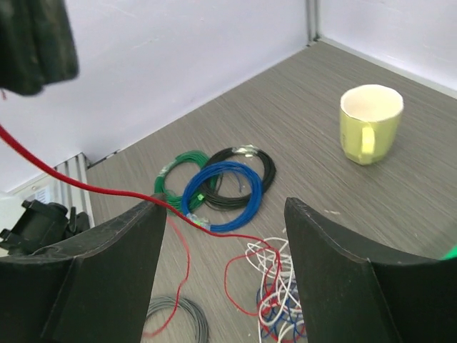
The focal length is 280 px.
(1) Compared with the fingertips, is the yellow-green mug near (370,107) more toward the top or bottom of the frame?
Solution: Top.
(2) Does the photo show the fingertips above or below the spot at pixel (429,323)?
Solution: Above.
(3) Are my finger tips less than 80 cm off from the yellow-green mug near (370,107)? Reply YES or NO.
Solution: YES.
